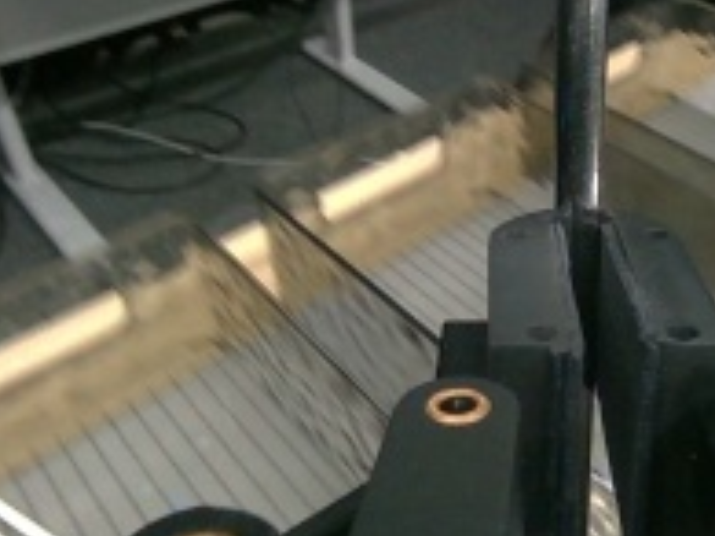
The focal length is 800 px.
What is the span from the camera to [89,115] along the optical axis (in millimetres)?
1850

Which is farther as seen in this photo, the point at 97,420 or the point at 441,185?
the point at 441,185

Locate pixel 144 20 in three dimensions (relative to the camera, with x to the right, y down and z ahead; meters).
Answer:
(-0.406, -0.487, 1.635)

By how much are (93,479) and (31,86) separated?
1678 mm

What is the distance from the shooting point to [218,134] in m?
1.774

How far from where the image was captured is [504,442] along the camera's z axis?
6.6cm

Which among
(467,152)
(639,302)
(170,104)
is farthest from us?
(170,104)

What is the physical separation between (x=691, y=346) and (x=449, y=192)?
0.389 meters

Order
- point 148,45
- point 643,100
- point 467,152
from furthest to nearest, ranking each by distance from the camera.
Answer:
point 148,45
point 643,100
point 467,152

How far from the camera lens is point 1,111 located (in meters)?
1.560

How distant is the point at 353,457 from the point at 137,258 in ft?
0.413

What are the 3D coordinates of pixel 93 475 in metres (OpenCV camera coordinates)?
(-0.105, 0.084, 0.356)

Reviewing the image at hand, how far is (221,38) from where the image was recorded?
208.9 cm

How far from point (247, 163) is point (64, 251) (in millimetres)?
387

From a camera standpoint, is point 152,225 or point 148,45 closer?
point 152,225

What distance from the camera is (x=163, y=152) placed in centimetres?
173.7

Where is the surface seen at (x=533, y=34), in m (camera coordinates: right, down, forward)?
(0.472, -0.626, 2.065)

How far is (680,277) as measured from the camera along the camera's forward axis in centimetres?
8.5

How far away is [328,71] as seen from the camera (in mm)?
1953

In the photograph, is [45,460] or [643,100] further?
[643,100]

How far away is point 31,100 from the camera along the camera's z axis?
1.880 meters

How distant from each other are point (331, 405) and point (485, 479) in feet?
0.833

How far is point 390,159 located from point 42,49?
1326mm
